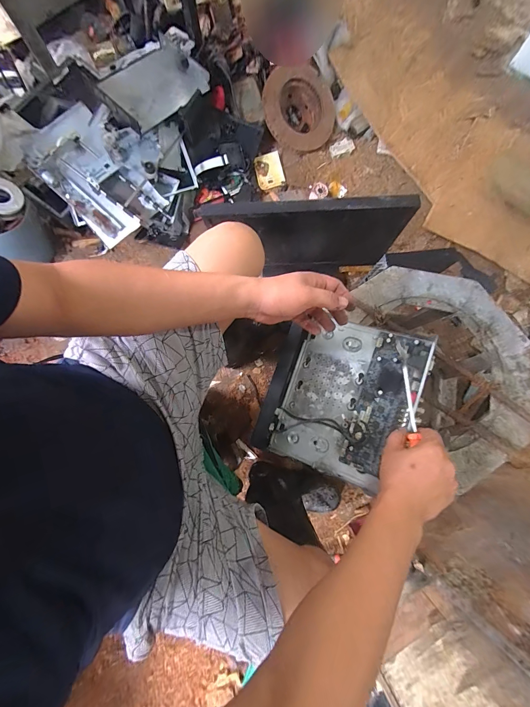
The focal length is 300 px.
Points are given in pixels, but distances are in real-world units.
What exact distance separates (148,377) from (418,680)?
2.260ft

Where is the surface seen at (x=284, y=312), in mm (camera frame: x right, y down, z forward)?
(24, -50, 366)

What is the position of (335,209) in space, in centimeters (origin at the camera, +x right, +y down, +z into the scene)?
(14.1, -28.7, 60.2)

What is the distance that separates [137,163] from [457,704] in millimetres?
1317

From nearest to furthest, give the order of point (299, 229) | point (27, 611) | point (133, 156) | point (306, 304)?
point (27, 611) < point (306, 304) < point (299, 229) < point (133, 156)

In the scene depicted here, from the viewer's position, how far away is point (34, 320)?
303mm

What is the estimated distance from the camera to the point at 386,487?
13.78 inches

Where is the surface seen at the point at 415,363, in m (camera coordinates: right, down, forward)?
(0.237, 0.016, 0.475)

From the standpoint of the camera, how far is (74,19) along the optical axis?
1060 mm

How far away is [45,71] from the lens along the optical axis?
41.10 inches

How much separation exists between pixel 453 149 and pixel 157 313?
116.7cm

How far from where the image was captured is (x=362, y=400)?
0.491 metres

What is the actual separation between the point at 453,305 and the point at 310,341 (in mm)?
289

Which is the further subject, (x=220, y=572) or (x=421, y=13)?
(x=421, y=13)

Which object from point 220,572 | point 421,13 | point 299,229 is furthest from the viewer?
point 421,13

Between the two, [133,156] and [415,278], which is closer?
[415,278]

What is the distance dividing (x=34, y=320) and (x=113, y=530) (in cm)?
21.9

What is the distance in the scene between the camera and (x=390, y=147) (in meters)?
1.008

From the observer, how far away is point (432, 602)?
2.010 ft

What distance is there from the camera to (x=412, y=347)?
479 mm

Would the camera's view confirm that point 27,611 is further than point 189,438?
No

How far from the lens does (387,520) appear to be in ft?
1.064

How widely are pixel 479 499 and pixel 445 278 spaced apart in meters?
0.517
